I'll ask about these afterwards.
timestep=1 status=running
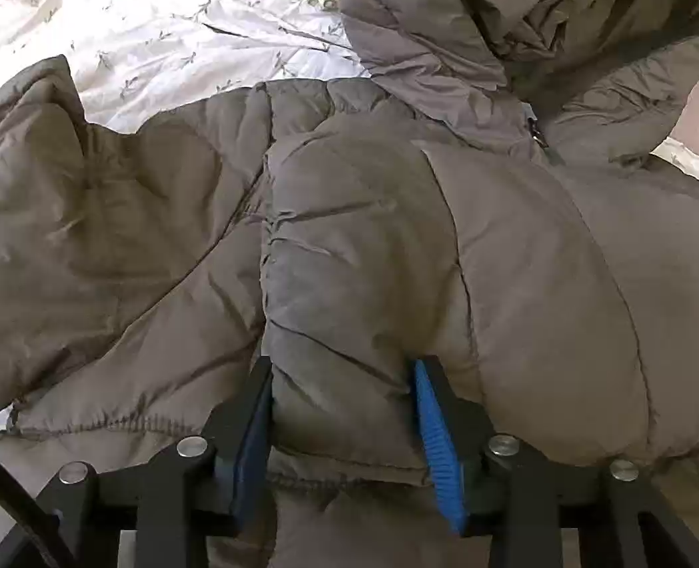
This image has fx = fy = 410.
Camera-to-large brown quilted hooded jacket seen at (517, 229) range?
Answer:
~14.5 centimetres
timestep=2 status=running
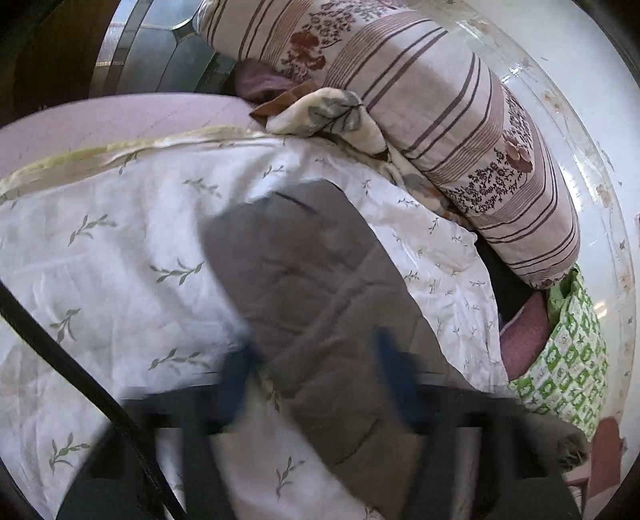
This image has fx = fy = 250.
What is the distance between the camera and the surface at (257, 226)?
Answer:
~12.5 centimetres
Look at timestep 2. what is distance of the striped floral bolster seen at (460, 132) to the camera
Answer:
~22.4 centimetres
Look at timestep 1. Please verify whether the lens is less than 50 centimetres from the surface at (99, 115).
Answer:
yes
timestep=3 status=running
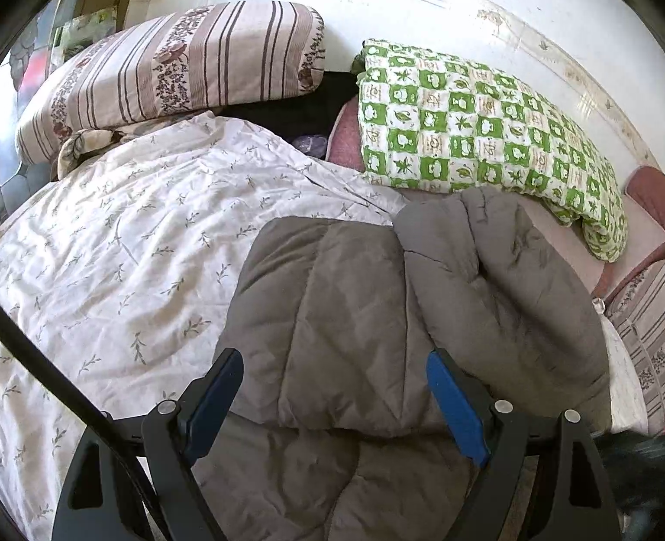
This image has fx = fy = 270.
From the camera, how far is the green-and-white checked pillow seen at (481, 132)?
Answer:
~32.2 centimetres
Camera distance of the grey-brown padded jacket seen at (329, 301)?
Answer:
~17.9 centimetres
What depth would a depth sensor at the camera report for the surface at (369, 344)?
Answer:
~15.9 centimetres
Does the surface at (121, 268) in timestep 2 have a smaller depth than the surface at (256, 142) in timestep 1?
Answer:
yes
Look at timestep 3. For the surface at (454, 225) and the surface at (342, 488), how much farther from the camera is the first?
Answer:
~9.6 centimetres
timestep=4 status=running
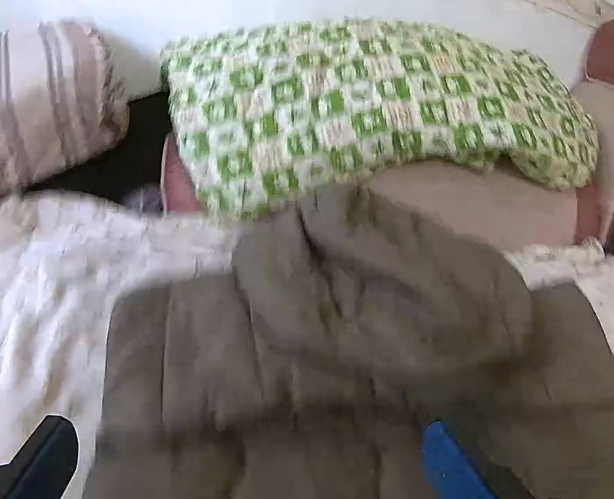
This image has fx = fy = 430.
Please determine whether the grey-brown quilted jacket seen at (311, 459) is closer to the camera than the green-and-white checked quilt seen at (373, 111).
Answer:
yes
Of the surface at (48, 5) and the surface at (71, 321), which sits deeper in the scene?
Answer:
the surface at (48, 5)
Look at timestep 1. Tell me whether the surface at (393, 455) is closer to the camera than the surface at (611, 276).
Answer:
yes
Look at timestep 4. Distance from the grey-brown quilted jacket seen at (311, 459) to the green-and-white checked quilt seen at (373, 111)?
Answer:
~43.7 centimetres
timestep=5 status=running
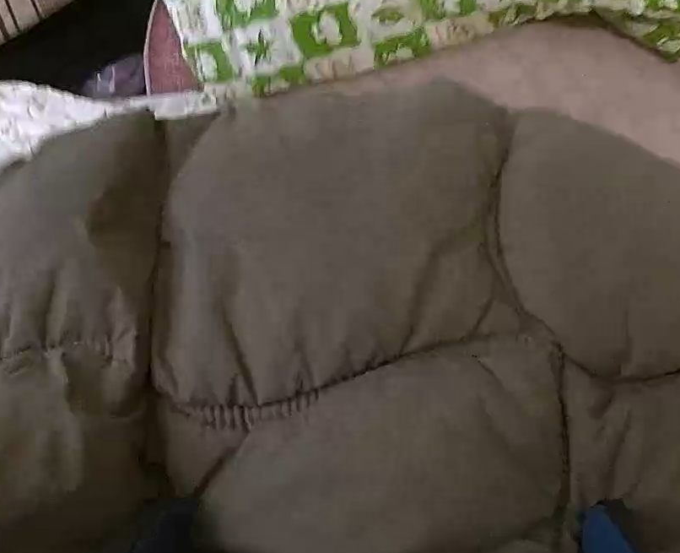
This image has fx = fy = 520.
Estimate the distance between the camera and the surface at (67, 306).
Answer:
~10.1 centimetres
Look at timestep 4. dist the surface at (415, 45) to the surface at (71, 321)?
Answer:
~58.6 centimetres
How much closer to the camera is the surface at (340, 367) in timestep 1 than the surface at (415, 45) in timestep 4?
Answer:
46.0 centimetres
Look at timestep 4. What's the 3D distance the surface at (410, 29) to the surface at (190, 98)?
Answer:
~36.1 centimetres
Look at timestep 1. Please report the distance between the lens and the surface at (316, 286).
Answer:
~11.7 centimetres
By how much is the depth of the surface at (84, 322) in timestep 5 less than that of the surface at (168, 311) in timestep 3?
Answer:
9.3 centimetres
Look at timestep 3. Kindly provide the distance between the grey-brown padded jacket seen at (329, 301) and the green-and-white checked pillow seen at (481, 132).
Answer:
~35.7 centimetres
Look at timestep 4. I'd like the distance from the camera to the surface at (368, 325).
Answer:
~31.4 centimetres
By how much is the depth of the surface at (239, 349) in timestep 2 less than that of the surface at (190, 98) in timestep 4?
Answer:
45.1 centimetres
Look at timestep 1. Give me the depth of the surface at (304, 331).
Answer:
~11.3 centimetres
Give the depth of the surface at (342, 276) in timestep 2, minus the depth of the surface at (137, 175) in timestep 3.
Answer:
-18.2 centimetres
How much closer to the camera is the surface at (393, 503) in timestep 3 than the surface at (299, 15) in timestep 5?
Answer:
24.0 centimetres
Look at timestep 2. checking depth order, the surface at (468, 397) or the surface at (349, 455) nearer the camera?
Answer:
the surface at (468, 397)
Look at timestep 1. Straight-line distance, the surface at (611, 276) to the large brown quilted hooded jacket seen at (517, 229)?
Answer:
~5.0 centimetres
